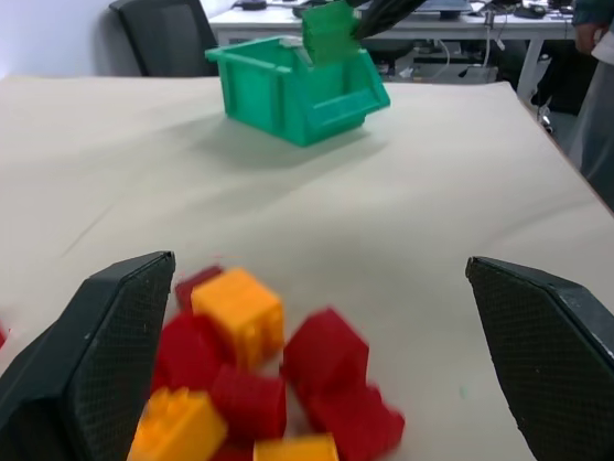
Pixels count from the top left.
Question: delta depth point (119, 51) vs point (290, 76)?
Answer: 61.2 centimetres

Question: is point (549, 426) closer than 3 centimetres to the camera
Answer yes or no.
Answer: no

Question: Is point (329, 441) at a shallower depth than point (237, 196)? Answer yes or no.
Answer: yes

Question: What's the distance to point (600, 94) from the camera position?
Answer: 102.4 centimetres

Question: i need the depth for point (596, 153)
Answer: 107.6 centimetres

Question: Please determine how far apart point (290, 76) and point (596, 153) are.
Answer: 97.9 centimetres

